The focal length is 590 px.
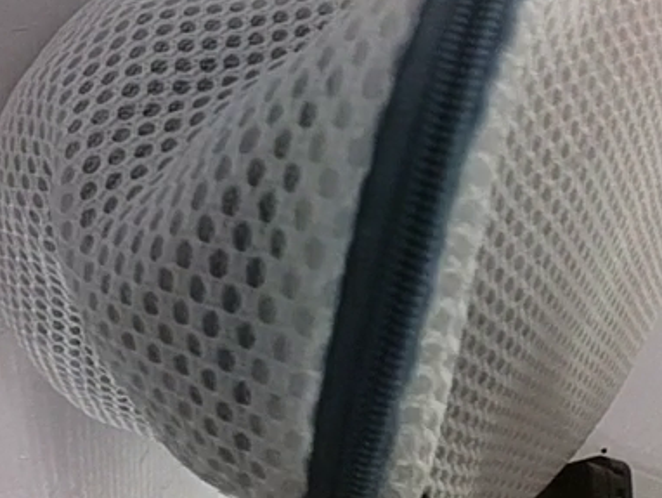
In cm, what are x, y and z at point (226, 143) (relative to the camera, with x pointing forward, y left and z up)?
(6.7, 1.2, 1.2)

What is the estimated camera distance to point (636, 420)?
0.710 metres

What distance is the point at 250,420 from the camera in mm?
67

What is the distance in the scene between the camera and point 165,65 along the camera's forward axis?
94 millimetres

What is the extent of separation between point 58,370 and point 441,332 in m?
0.108

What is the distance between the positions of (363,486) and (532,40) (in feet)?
0.179

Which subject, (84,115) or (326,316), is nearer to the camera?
(326,316)

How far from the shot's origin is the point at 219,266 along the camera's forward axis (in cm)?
6.6

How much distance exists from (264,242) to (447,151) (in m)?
0.021

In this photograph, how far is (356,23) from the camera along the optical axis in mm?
60

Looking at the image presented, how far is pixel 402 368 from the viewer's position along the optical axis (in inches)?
2.42

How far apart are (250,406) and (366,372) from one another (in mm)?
15

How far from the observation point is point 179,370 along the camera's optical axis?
0.071 meters

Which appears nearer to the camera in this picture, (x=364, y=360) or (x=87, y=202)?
(x=364, y=360)

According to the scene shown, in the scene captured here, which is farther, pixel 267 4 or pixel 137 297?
pixel 267 4

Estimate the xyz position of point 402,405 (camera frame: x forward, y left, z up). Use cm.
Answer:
(6.2, -0.8, -1.7)

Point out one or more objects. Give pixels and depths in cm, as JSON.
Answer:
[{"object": "laundry bag", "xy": [208, 231], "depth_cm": 6.7}]

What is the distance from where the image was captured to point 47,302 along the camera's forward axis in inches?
4.78
